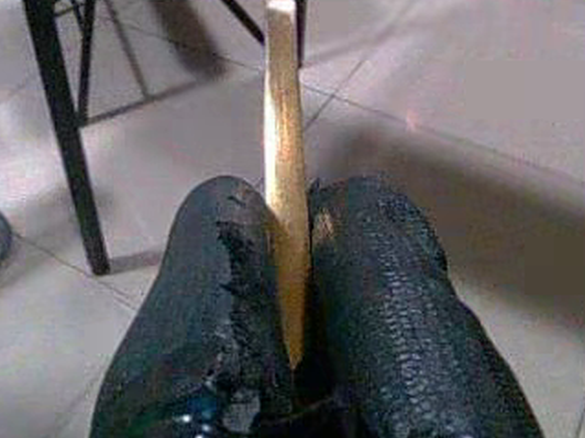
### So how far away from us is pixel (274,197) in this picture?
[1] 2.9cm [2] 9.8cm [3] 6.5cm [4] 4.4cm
2

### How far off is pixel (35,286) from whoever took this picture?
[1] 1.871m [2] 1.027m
2

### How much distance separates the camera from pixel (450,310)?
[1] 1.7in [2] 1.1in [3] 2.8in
3

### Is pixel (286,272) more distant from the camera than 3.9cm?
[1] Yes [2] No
1

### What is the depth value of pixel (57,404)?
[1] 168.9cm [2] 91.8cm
2

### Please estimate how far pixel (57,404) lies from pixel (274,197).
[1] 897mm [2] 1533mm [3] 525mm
1

